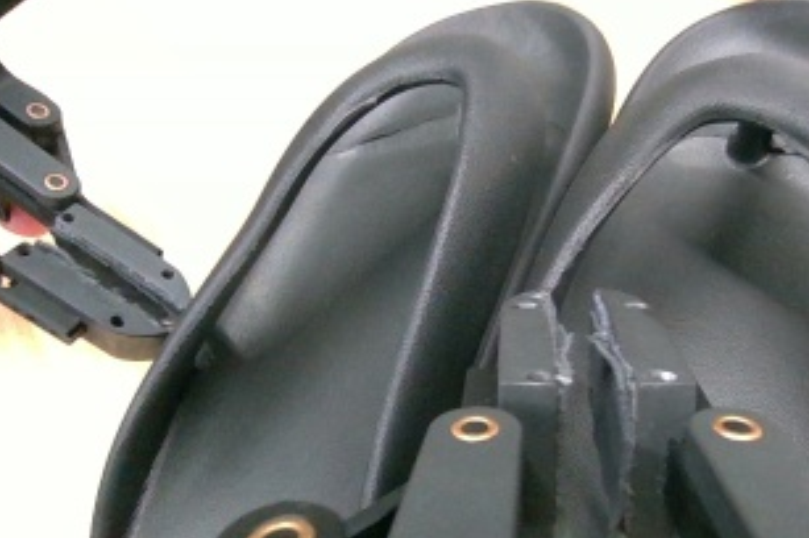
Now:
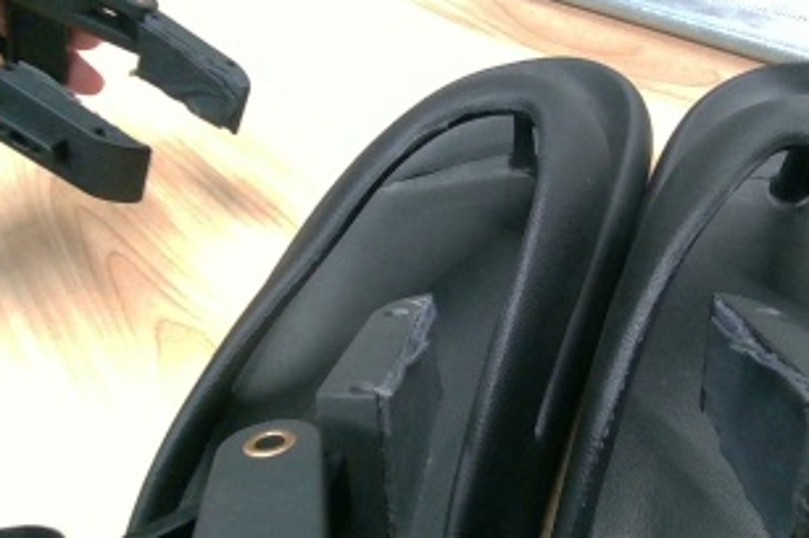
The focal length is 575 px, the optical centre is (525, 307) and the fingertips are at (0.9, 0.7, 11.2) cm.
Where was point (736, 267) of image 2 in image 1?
[682, 236]
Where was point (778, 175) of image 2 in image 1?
[736, 134]
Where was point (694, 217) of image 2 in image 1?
[596, 207]
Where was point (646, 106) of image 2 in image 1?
[612, 52]
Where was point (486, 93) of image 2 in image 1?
[416, 62]
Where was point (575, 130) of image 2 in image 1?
[504, 100]
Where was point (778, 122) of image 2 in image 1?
[703, 93]
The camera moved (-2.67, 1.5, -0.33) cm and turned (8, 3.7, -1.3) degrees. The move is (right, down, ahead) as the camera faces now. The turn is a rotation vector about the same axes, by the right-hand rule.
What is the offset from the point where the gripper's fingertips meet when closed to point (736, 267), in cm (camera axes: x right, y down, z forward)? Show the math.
Match in image 1: (682, 236)
Lens distortion: small
With the camera's turn undone = (682, 236) rotated by (-8, -3.7, 1.3) degrees = (642, 320)
Disparity in x = 642 − 736 = -94 px
Pixels from centre = 642 − 525 = 117 px
Depth = (focal length × move right − pixels from centre × move ahead) / disparity = (575 × (-2.67) − 117 × (-0.33)) / (-94) = (-1535.25 − (-38.61)) / (-94) = -1496.64 / (-94) = 15.9 cm
Right of the camera = (x − centre x) × depth / focal length = (736 − 525) × 15.9 / 575 = 5.8 cm
Down from the camera = (y − centre y) × depth / focal length = (267 − 307) × 15.9 / 575 = -1.1 cm
Offset = (right, down, depth) − fingertips = (5.8, -1.1, 15.9) − (0.9, 0.7, 11.2) = (4.9, -1.8, 4.7) cm
Would the fingertips close on that exact spot? no
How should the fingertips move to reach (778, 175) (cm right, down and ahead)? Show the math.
Match in image 1: (736, 134)
Lens distortion: small
With the camera's turn undone = (736, 134) rotated by (-8, -3.7, 1.3) degrees = (692, 225)
Disparity in x = 692 − 778 = -86 px
Pixels from centre = 692 − 525 = 167 px
Depth = (focal length × move right − pixels from centre × move ahead) / disparity = (575 × (-2.67) − 167 × (-0.33)) / (-86) = (-1535.25 − (-55.11)) / (-86) = -1480.14 / (-86) = 17.2 cm
Right of the camera = (x − centre x) × depth / focal length = (778 − 525) × 17.2 / 575 = 7.6 cm
Down from the camera = (y − centre y) × depth / focal length = (175 − 307) × 17.2 / 575 = -3.9 cm
Offset = (right, down, depth) − fingertips = (7.6, -3.9, 17.2) − (0.9, 0.7, 11.2) = (6.7, -4.6, 6.0) cm
Would the fingertips close on that exact spot? no
